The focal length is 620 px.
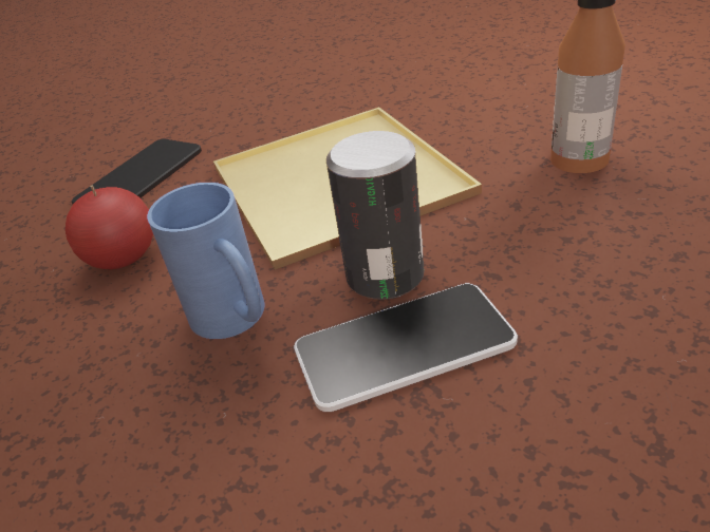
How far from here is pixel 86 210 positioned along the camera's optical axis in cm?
54.9

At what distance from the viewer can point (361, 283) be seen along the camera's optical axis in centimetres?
50.3

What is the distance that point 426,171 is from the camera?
0.66m

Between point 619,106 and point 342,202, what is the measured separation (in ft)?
1.38

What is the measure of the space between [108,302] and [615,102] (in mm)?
497

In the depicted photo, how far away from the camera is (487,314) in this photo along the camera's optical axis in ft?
1.55

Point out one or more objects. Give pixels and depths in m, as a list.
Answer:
- tray (300,189): 0.661 m
- phone (148,167): 0.738 m
- mug (205,259): 0.450 m

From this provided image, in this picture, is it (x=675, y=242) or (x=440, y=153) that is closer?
(x=675, y=242)

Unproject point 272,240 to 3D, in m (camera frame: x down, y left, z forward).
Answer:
(-0.025, 0.080, 0.594)

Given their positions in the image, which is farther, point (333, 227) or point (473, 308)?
point (333, 227)

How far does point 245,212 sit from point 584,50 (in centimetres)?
34.3

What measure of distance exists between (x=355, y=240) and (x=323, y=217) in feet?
0.47

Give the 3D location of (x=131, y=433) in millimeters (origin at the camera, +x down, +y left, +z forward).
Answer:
(119, 158, 433)

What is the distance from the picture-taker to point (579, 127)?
0.59 m

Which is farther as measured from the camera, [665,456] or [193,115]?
[193,115]

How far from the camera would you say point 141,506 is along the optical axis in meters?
0.39

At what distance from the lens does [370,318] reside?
1.590 ft

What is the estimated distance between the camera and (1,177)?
31.07 inches
